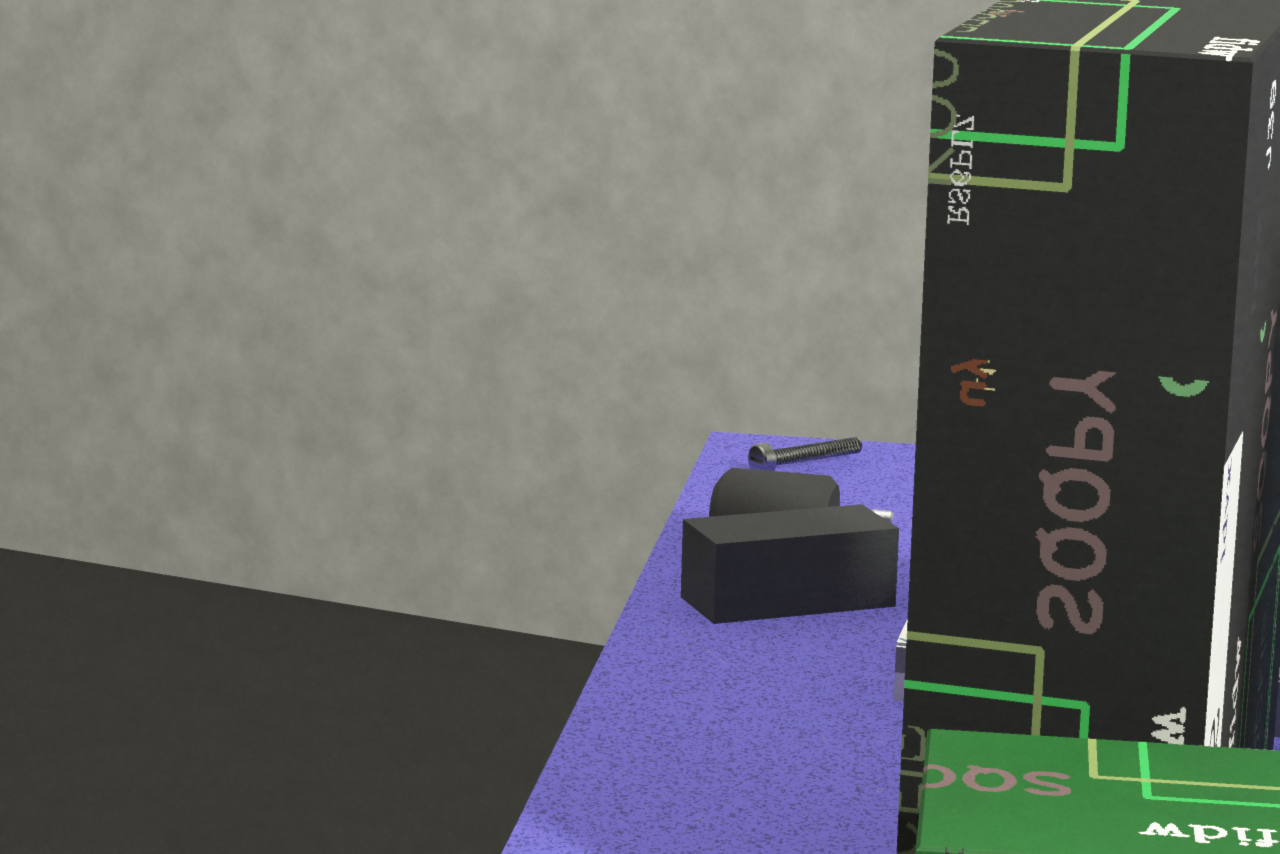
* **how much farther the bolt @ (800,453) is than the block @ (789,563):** 163 mm
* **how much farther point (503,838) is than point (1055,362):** 2545 mm
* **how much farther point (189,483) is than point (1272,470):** 3206 mm
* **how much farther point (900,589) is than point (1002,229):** 353 mm
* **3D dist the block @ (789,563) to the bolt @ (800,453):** 167 mm
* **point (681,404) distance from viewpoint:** 3697 mm
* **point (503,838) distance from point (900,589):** 2234 mm
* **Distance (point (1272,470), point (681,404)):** 2921 mm
